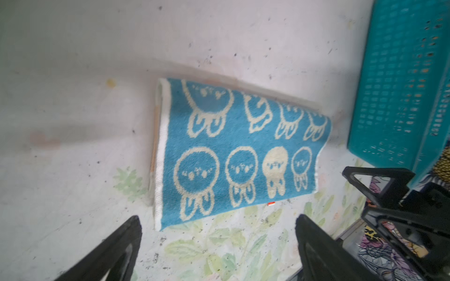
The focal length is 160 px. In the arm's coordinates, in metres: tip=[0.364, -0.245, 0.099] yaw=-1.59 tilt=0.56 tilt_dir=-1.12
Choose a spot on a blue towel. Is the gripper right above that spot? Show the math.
Blue towel: at (241, 144)
Spot straight below the gripper: (184, 178)
Error right in the picture: about 0.072 m
Error up in the picture: about 0.019 m
Picture right, in the arm's axes = (cos(yaw), sin(yaw)) = (cos(-1.59), sin(-1.59)) = (-0.019, -1.000)
Picture up, in the arm's axes = (-sin(yaw), cos(yaw)) = (1.000, -0.019)
Move = error right * picture right + error up * picture up = 0.072 * (-0.019, -1.000) + 0.019 * (1.000, -0.019) = (0.018, -0.072) m
Target = tip + move = (0.364, -0.245) + (0.018, -0.072) = (0.382, -0.317) m
Length of the move = sqrt(0.018^2 + (-0.072)^2) = 0.074 m
Lined up (within 0.02 m)? 0.074 >= 0.02, so no
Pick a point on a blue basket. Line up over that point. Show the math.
Blue basket: at (399, 131)
Spot straight below the gripper: (184, 178)
Error right in the picture: about 0.352 m
Error up in the picture: about 0.017 m
Picture right, in the arm's axes = (cos(yaw), sin(yaw)) = (cos(-1.59), sin(-1.59)) = (-0.019, -1.000)
Picture up, in the arm's axes = (-sin(yaw), cos(yaw)) = (1.000, -0.019)
Move = error right * picture right + error up * picture up = 0.352 * (-0.019, -1.000) + 0.017 * (1.000, -0.019) = (0.010, -0.352) m
Target = tip + move = (0.364, -0.245) + (0.010, -0.352) = (0.374, -0.597) m
Length of the move = sqrt(0.010^2 + (-0.352)^2) = 0.352 m
Lined up before moving (within 0.02 m)? 0.352 >= 0.02, so no
